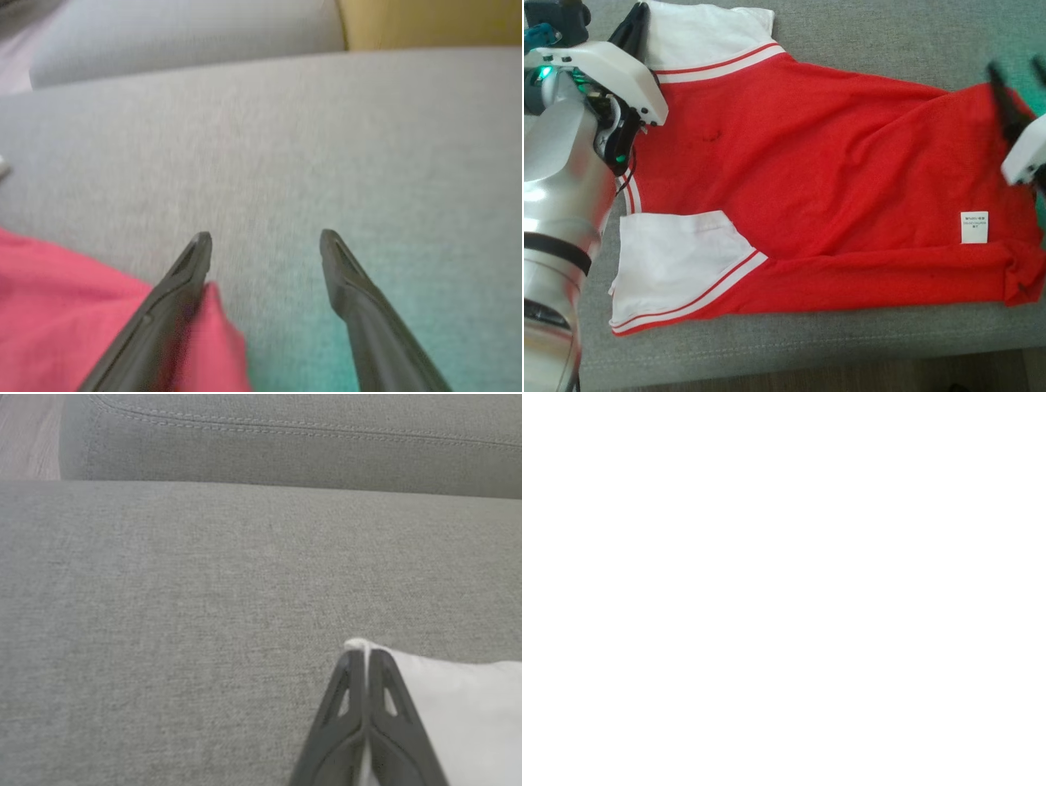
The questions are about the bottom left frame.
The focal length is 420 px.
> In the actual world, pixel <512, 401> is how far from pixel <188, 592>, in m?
0.429 metres.
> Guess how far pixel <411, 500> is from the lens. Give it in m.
0.236 metres.
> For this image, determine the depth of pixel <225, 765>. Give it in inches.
4.9 inches.
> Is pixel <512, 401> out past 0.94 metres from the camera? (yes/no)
No.
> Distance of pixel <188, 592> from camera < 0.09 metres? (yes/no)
No.
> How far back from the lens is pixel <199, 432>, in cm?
36.0 centimetres.
